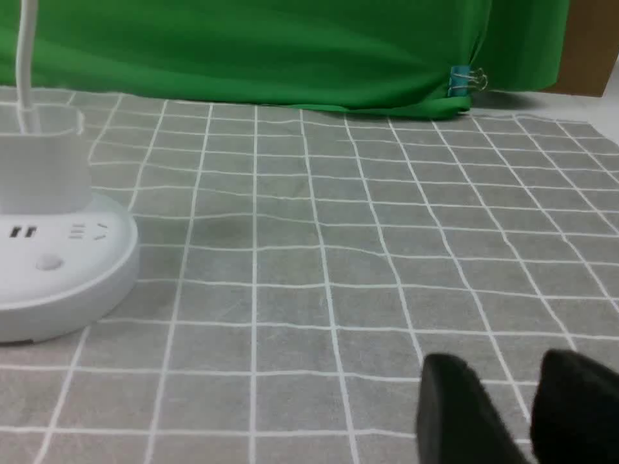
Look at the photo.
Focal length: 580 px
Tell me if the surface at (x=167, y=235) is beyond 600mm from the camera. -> No.
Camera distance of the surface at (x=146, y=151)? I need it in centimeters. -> 52.6cm.
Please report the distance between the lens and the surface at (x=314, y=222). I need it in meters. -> 0.455m.
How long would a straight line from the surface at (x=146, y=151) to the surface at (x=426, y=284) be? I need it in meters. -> 0.280m.
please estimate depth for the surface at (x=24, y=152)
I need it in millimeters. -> 346mm.
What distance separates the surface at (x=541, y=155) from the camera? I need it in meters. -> 0.606m.
